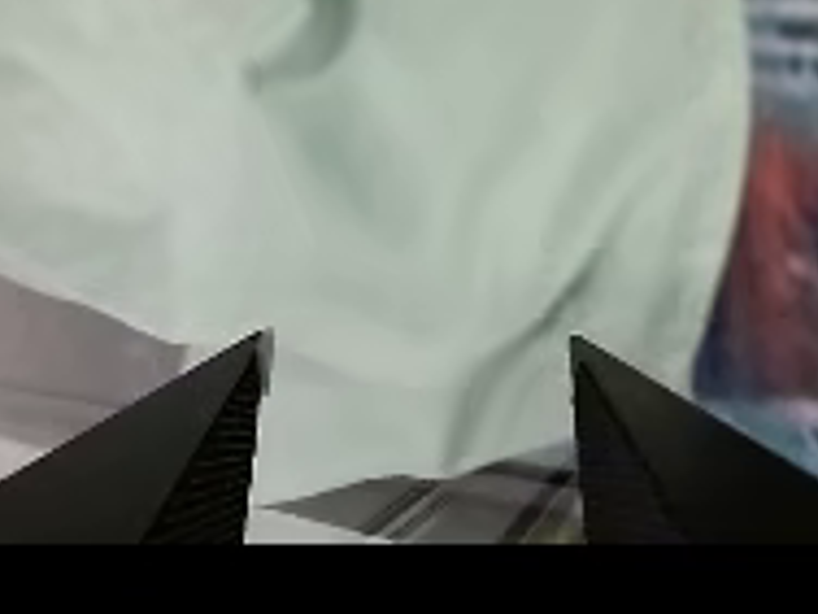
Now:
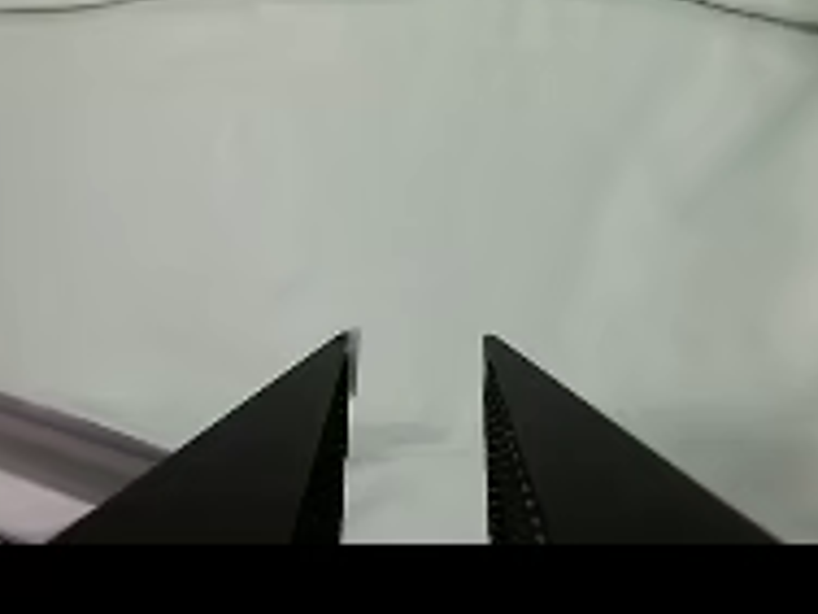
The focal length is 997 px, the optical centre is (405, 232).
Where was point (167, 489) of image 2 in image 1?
on the gripper
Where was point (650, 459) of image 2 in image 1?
on the gripper
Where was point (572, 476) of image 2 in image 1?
on the gripper
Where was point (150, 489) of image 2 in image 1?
on the gripper
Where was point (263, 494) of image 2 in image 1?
on the gripper
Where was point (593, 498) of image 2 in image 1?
on the gripper
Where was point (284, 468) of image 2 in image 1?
on the gripper
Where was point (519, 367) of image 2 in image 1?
on the gripper
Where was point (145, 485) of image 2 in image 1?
on the gripper
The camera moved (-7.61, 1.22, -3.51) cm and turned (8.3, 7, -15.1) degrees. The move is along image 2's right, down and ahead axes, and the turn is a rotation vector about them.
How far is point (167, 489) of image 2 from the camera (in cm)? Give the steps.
Match in image 1: it moves with the camera, so can't triangulate
Estimated depth ≈ 13.0 cm
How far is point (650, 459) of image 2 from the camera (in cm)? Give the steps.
Match in image 1: it moves with the camera, so can't triangulate
Estimated depth ≈ 15.3 cm
